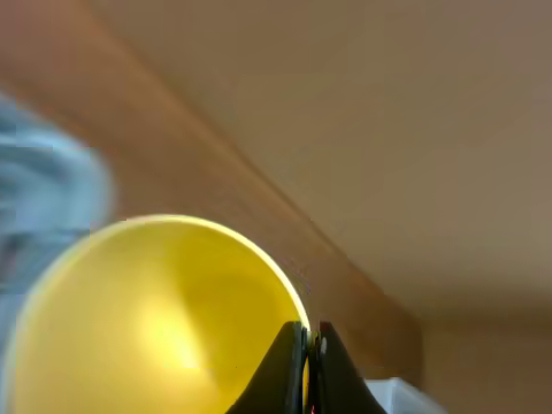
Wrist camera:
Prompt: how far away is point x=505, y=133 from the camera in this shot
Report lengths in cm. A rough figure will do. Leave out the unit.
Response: 33

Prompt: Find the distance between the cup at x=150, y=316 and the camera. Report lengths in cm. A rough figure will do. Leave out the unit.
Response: 13

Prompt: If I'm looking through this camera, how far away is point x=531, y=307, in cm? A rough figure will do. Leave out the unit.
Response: 67

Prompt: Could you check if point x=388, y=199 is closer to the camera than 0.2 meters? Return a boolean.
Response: False

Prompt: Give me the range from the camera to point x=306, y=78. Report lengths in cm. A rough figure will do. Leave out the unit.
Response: 34

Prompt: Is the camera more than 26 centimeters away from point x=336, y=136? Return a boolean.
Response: True

